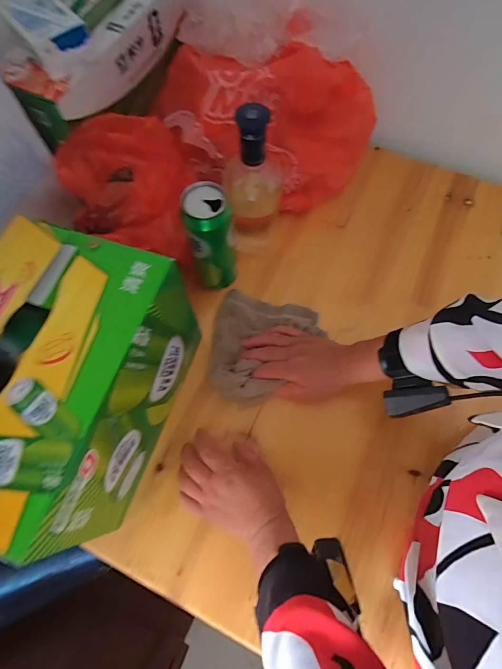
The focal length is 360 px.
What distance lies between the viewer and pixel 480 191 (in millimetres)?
624

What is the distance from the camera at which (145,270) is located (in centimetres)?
34.8

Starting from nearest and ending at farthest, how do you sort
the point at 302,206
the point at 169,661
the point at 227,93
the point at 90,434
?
the point at 90,434 < the point at 227,93 < the point at 302,206 < the point at 169,661

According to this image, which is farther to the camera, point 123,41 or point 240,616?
point 123,41

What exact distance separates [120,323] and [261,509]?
23.8 centimetres

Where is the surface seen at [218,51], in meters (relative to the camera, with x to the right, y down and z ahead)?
(-0.044, -0.386, 0.493)

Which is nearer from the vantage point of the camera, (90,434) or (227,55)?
(90,434)

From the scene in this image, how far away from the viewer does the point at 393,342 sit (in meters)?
0.431

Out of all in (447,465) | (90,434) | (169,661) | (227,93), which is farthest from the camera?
(169,661)

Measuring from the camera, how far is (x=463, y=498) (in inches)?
9.99

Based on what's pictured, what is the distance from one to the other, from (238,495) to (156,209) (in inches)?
14.76

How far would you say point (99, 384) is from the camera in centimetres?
30.9

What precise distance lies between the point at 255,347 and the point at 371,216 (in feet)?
1.025

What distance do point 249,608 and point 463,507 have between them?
301 millimetres

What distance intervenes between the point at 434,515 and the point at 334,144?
20.03 inches

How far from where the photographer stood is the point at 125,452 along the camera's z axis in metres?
0.384

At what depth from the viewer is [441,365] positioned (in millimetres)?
393

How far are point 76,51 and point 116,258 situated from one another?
295 mm

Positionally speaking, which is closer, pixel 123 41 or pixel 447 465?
pixel 447 465

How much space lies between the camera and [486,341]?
1.136ft

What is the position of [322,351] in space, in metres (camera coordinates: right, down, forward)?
(0.096, 0.023, 0.486)

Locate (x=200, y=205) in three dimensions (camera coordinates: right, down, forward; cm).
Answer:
(-5.9, -15.3, 42.7)

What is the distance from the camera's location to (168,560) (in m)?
0.437
